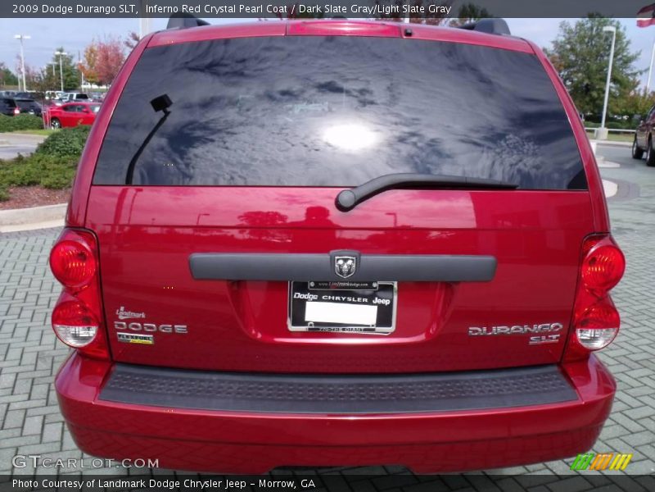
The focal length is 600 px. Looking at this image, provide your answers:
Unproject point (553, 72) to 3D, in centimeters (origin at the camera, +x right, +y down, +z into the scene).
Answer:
(90, -69, 237)

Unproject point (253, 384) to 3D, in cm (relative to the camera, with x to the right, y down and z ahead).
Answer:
(-26, 48, 209)

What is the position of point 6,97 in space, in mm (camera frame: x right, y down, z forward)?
(-20011, -9254, 37312)

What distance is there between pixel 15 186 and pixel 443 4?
15295 mm

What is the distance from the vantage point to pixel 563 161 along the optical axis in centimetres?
217

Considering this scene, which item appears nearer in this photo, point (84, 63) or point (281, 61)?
point (281, 61)

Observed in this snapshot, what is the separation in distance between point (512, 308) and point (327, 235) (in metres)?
0.71

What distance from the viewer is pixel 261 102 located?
7.13ft

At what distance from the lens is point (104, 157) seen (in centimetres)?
211

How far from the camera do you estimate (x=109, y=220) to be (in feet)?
6.75

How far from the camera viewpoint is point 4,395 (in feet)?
11.8

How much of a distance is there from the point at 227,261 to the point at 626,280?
5.62 m

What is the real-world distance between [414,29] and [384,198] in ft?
2.57

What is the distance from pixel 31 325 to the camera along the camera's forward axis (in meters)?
4.71

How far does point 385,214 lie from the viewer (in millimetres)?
2018

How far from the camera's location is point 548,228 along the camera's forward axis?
2.10m

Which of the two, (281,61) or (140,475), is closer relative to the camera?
(281,61)

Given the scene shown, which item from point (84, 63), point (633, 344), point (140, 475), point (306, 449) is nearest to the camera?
point (306, 449)

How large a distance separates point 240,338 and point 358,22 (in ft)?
4.34

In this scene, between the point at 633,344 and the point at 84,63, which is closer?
the point at 633,344

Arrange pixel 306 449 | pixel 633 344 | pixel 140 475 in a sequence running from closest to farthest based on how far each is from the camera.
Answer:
1. pixel 306 449
2. pixel 140 475
3. pixel 633 344

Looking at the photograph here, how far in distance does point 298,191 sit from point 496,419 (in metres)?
1.01

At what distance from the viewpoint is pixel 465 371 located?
2.17 metres
